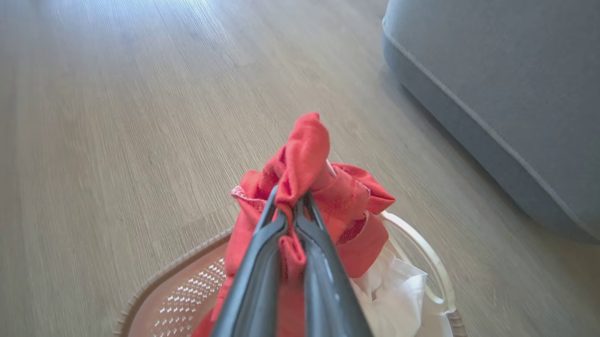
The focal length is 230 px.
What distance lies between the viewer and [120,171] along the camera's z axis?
0.417 metres

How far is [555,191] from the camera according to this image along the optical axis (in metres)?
0.327

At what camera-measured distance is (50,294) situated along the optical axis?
0.327m

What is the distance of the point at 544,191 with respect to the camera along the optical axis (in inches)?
13.37

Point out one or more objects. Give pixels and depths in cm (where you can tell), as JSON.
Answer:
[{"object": "red garment", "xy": [305, 145]}, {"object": "grey seat", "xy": [510, 84], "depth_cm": 31.9}, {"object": "pale wooden floor", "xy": [115, 117], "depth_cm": 46.5}]

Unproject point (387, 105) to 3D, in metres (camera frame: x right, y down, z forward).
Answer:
(0.203, -0.148, 0.536)

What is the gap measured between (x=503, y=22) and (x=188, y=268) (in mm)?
493

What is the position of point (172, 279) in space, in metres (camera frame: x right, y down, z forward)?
(-0.125, 0.109, 0.226)

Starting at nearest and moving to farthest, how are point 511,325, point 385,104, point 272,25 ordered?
point 511,325
point 385,104
point 272,25

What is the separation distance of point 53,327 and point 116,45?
1.966 feet

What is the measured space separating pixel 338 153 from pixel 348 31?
409 millimetres

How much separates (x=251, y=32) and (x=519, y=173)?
663 millimetres

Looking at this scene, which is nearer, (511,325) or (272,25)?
(511,325)

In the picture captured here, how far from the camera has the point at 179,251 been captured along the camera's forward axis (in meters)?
0.368

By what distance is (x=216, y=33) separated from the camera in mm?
598

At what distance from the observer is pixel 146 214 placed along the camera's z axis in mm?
388

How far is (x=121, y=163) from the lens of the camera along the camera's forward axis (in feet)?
1.393

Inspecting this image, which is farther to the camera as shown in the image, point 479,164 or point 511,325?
point 479,164
